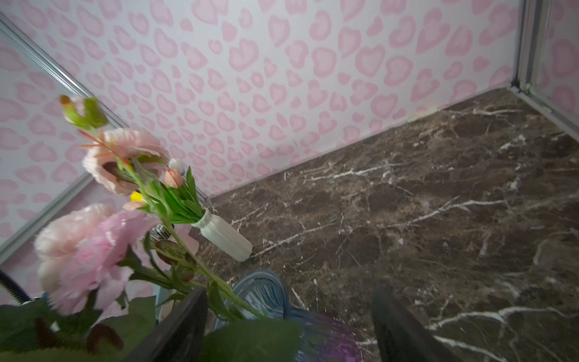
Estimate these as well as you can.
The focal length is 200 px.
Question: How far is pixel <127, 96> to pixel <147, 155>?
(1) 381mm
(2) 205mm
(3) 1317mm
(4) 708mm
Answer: 4

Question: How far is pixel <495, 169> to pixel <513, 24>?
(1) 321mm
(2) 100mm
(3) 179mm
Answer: 1

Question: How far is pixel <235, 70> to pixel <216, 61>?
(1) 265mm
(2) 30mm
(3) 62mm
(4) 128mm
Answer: 3

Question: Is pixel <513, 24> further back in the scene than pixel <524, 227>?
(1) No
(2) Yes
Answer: 2

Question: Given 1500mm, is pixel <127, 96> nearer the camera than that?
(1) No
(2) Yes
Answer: 2

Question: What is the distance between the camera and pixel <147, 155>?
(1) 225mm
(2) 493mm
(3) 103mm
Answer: 1

